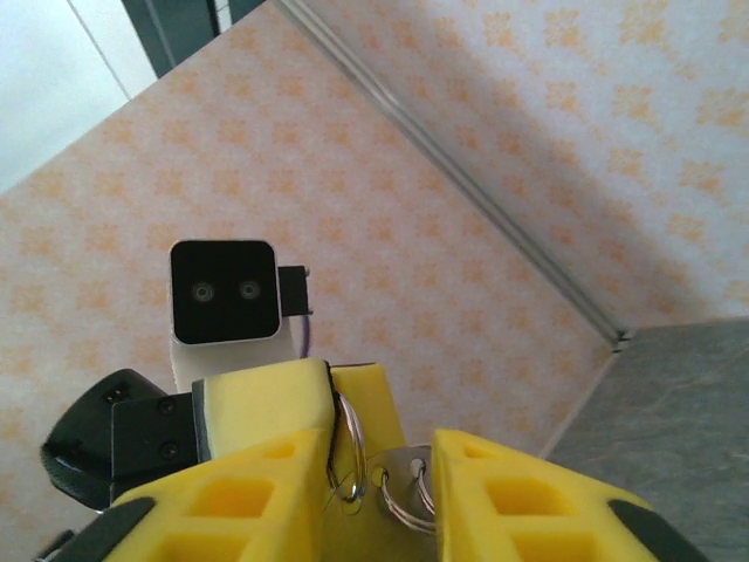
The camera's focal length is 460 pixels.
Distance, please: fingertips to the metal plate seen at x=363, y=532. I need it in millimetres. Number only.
23
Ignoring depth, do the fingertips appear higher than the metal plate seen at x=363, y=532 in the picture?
yes
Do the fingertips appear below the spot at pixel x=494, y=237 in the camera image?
yes
